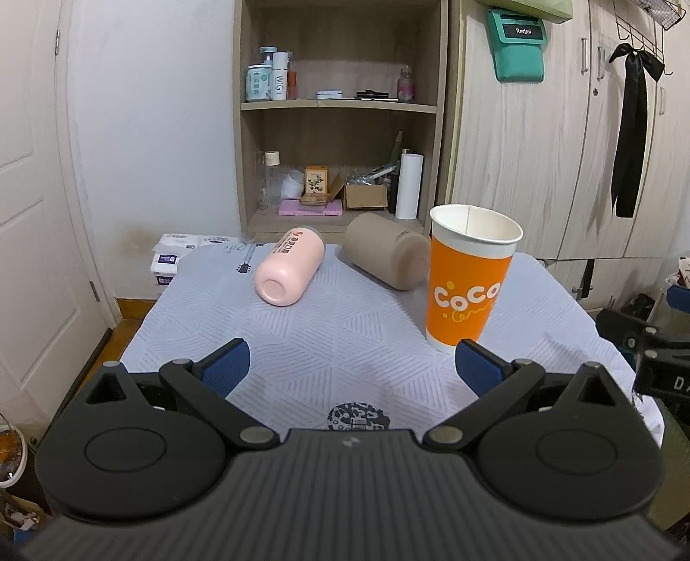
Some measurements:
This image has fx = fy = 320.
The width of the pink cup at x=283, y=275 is 2.2 in.
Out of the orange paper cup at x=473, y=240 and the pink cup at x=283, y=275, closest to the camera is the orange paper cup.
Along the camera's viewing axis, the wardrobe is 25.8 in out.
